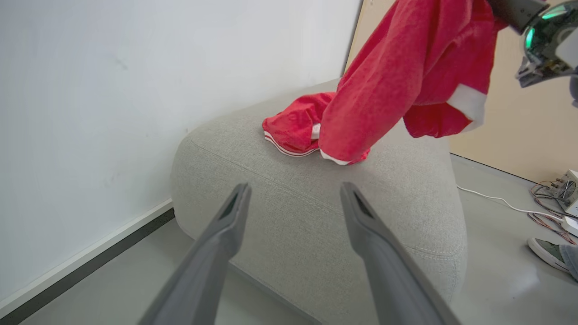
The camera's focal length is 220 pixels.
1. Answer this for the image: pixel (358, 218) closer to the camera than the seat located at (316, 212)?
yes
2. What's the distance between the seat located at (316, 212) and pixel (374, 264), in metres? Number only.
0.257
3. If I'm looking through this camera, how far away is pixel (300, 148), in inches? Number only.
13.9
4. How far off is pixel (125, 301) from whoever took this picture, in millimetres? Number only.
452
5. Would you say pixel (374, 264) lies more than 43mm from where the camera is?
yes
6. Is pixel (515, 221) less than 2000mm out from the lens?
yes
